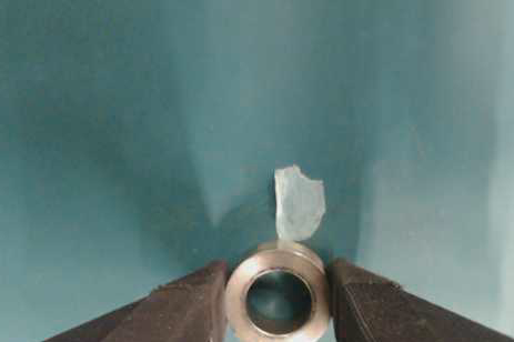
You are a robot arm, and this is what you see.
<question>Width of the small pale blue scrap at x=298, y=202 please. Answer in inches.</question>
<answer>~0.5 inches</answer>
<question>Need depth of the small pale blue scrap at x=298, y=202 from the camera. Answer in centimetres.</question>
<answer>~16.6 centimetres</answer>
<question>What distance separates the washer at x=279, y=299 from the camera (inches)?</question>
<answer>~7.0 inches</answer>
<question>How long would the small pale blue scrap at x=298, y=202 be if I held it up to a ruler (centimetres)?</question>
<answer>~1.7 centimetres</answer>
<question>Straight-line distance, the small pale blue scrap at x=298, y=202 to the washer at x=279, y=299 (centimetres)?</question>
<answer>~2.7 centimetres</answer>
